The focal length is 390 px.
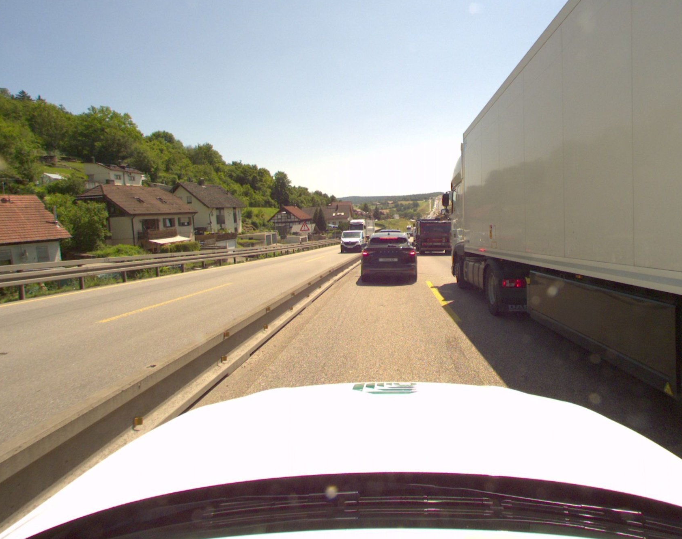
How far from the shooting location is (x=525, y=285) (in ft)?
20.7

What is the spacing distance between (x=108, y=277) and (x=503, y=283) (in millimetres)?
14538

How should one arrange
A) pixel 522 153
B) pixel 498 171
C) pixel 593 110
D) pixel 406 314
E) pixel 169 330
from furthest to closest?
1. pixel 406 314
2. pixel 169 330
3. pixel 498 171
4. pixel 522 153
5. pixel 593 110

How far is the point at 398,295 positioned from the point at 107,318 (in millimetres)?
6121

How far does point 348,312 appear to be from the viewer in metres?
7.91

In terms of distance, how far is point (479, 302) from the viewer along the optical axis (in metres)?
8.48

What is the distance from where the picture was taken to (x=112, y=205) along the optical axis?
4838 cm

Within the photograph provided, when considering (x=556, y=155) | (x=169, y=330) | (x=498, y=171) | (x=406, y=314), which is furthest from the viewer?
(x=406, y=314)

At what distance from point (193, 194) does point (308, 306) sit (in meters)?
71.9

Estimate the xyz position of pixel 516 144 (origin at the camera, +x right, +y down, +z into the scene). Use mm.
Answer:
(2614, -1818, 5459)

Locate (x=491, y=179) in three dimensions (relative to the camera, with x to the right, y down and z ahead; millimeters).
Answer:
(2768, -1618, 6800)

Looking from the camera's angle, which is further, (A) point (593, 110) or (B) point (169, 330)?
(B) point (169, 330)

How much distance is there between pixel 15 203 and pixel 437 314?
4797cm

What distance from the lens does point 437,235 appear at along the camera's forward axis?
27343 mm

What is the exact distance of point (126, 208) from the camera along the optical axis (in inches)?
1929

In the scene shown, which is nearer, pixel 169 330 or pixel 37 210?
pixel 169 330

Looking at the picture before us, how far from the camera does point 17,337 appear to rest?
6.90m

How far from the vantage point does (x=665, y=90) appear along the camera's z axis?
2.43 meters

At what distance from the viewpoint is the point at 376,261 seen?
11.9 metres

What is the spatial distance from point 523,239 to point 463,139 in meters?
5.04

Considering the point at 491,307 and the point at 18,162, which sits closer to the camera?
the point at 491,307

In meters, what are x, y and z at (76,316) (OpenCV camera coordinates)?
(-5.19, 0.89, 8.55)

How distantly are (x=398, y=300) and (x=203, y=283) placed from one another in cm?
759
